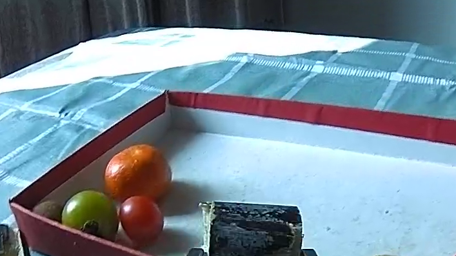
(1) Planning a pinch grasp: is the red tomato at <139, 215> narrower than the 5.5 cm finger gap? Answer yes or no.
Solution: yes
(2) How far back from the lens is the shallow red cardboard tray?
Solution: 30.6 cm
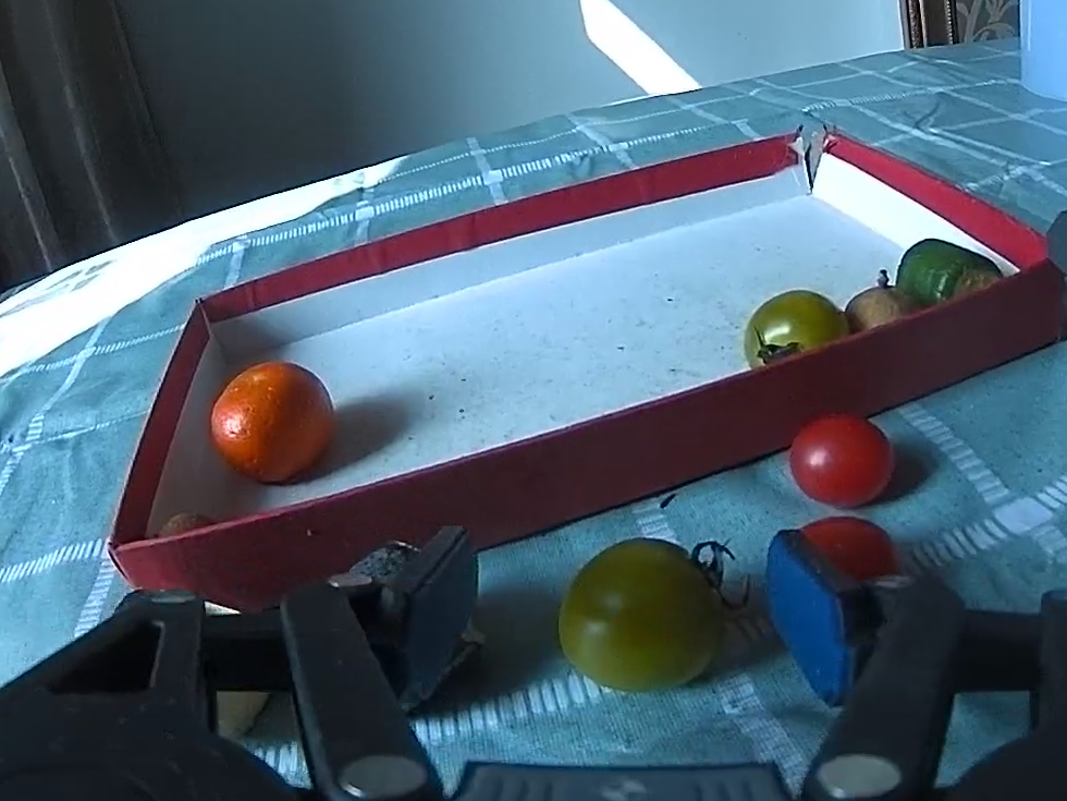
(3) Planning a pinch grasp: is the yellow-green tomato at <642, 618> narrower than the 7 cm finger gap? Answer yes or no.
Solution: yes
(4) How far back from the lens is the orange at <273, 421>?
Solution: 24.6 cm
